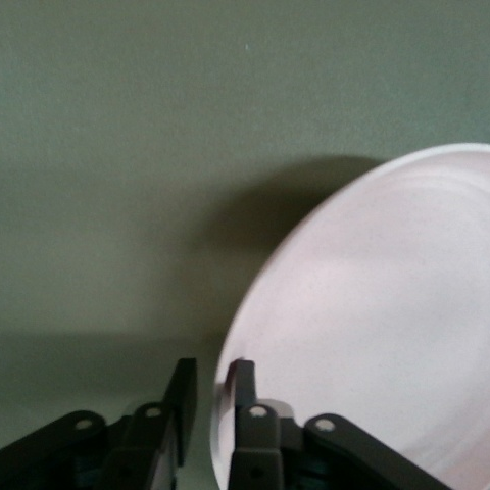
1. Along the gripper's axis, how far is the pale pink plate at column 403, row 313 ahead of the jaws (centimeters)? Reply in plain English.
The axial distance from the jaws to the pale pink plate at column 403, row 313 is 3.7 cm.
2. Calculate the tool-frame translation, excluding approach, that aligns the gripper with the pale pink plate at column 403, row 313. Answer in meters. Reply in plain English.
Aligning the claw with the pale pink plate at column 403, row 313 in the end effector's frame takes 0.094 m right and 0.027 m up.
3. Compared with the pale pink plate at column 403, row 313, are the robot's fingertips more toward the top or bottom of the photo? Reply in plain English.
The robot's fingertips are nearer the bottom of the photo than the pale pink plate at column 403, row 313.
